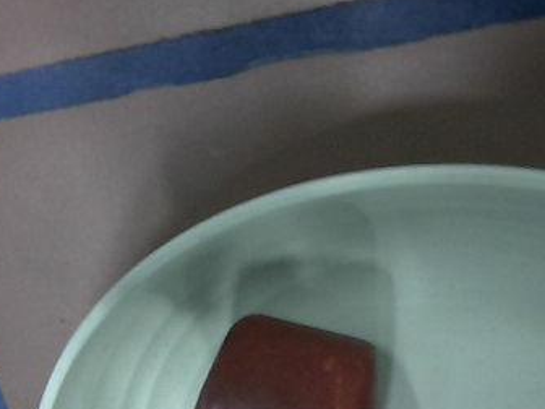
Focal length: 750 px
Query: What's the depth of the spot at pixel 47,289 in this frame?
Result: 18.9 centimetres or so.
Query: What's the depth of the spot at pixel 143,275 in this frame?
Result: 15.2 centimetres or so.
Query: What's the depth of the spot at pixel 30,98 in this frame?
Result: 16.9 centimetres or so.
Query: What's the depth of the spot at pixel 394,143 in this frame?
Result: 15.4 centimetres or so.
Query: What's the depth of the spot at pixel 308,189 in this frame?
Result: 14.4 centimetres or so.
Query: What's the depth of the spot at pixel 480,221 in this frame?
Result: 14.6 centimetres or so.
